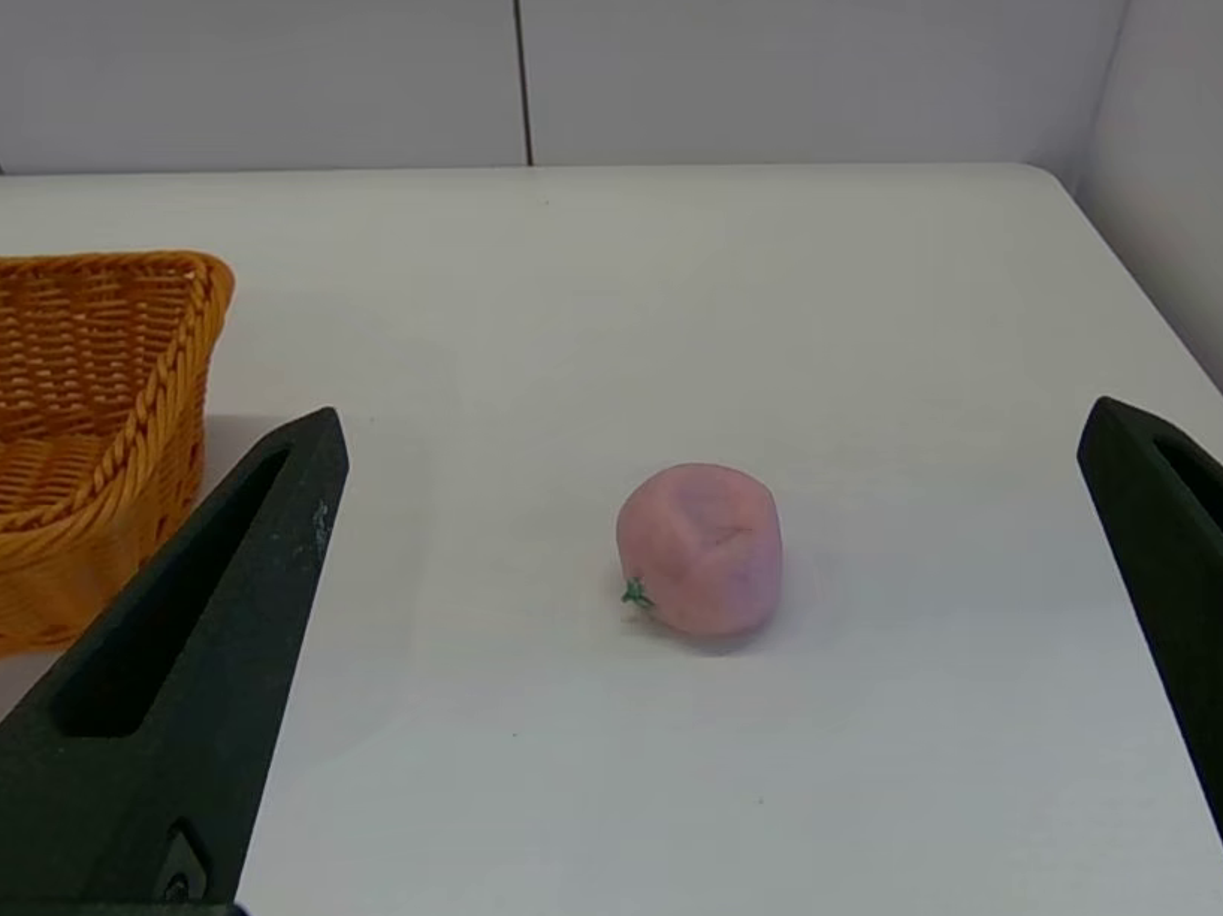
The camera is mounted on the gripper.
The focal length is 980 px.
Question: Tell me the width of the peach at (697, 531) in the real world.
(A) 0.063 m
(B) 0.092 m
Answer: A

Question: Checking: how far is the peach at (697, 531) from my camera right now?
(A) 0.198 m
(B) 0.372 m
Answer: B

